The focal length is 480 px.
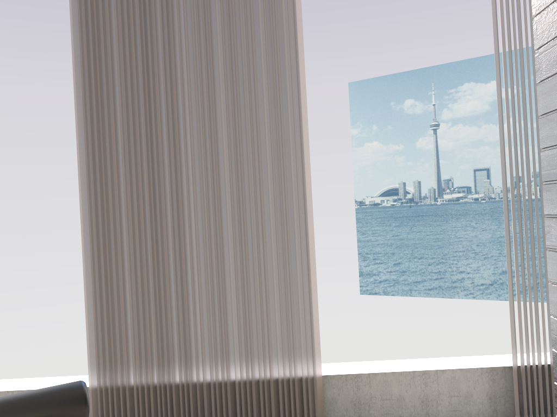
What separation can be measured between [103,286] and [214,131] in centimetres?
93

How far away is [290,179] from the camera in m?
2.35

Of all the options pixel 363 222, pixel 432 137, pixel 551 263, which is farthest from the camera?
pixel 363 222

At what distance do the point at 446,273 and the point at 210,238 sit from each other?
99.2 ft

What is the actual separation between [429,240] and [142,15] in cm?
3039

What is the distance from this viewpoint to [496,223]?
1131 inches

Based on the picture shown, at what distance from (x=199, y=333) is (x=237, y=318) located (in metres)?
0.20

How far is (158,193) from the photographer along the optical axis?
232 cm

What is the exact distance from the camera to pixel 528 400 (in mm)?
2292

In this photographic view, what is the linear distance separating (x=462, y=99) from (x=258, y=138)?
3023 centimetres

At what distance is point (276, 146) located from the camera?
2.35 metres

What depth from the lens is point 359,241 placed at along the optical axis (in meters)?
33.2

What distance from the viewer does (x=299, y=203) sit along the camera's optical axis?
2.31m

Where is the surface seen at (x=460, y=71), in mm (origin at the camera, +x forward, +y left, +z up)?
(29590, -11161, 8392)

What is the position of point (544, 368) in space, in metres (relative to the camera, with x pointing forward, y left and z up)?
(2.37, -1.30, -0.79)

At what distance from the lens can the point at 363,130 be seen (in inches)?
1295

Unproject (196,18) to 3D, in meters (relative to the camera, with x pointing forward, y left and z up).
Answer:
(2.33, 0.40, 0.92)

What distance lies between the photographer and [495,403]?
237 cm

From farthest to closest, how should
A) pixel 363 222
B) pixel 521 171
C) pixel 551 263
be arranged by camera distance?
pixel 363 222
pixel 521 171
pixel 551 263

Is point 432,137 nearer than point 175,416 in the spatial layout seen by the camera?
No

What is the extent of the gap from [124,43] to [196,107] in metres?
0.47
